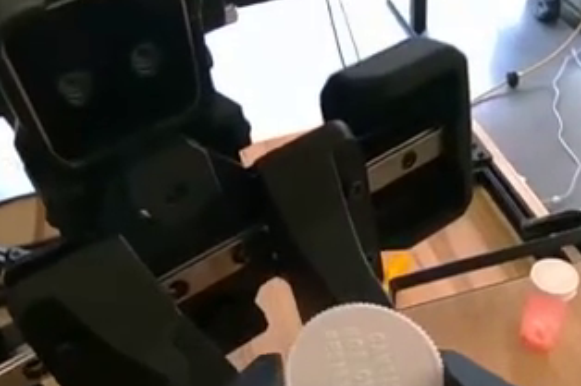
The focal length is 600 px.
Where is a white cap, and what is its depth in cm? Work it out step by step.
Location: (363, 372)
Opposite edges: (285, 379), (443, 379)
Apparent size = 443 - 285 = 158 px
Physical size ≈ 2.5 cm
Depth = focal length · physical size / apparent size = 600 · 2.5 / 158 = 9.5 cm
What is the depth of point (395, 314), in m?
0.10
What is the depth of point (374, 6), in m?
2.83
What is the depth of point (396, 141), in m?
0.18
